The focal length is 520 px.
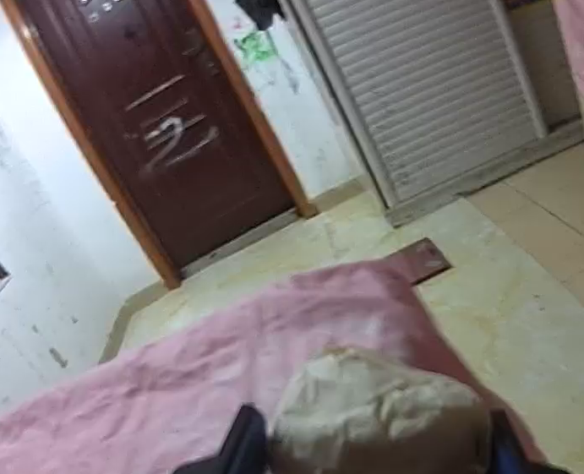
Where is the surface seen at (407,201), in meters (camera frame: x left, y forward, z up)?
(-0.467, 2.085, 0.149)

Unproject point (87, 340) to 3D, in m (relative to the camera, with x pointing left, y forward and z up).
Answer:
(0.973, 2.282, -0.457)

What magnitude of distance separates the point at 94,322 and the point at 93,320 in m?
0.011

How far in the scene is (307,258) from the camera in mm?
2278

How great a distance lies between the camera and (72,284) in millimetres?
2408

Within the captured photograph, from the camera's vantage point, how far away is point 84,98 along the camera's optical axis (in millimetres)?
2477

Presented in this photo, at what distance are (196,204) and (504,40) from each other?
5.558 feet

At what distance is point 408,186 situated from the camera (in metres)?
2.074

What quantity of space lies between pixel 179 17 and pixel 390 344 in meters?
2.528

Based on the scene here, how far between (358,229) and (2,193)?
1.660m

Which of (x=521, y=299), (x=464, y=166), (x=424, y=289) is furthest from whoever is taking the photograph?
(x=464, y=166)

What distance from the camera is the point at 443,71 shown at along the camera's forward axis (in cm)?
189.9

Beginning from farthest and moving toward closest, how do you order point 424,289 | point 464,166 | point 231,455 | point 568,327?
point 464,166
point 424,289
point 568,327
point 231,455

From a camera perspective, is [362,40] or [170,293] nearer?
[362,40]

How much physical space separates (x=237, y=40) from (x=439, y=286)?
153.7 centimetres

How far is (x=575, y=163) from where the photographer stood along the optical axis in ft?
6.099

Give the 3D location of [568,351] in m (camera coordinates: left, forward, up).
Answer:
(-0.660, 1.102, -0.268)

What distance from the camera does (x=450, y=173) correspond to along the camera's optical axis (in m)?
2.058

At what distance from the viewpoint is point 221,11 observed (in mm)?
2322

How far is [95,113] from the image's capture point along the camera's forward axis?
251.2cm

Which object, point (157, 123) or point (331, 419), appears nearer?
point (331, 419)

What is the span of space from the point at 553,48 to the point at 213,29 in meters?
1.534

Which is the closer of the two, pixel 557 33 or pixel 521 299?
pixel 521 299
